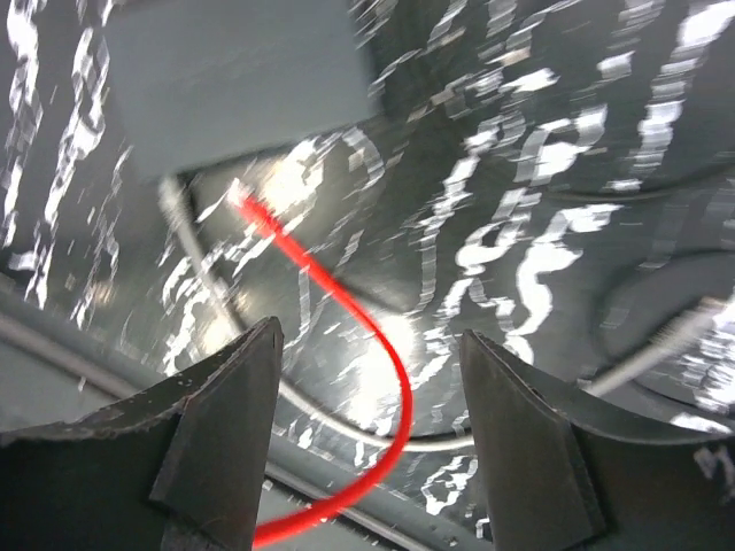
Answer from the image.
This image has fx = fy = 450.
**Range to the surface at (448, 311)? Answer in centimetres. Answer in a sentence.**
The range from the camera to the surface at (448, 311) is 29.8 centimeters.

**Along the viewing direction, how far away is the surface at (495, 413)? Answer in centimetres. Answer in a sentence.**
Along the camera's viewing axis, the surface at (495, 413) is 10.4 centimeters out.

**Which one's nearer, the surface at (0, 161) or the surface at (226, 127)? Answer in a sentence.**
Between the surface at (0, 161) and the surface at (226, 127), the one that comes first in depth is the surface at (226, 127).

**Which is at less depth: the surface at (285, 447) or the surface at (247, 91)? Answer in a sentence.**
The surface at (285, 447) and the surface at (247, 91) differ in depth, and the closer of them is the surface at (247, 91).

**Range to the surface at (714, 52)? Answer in centimetres. Answer in a sentence.**
The range from the camera to the surface at (714, 52) is 25.3 centimeters.

**What's the as-the-crow-flies distance from the surface at (285, 447) to the surface at (495, 413)? Answer in centimetres. Answer in a sentence.**
Measured point to point, the surface at (285, 447) and the surface at (495, 413) are 26.8 centimeters apart.

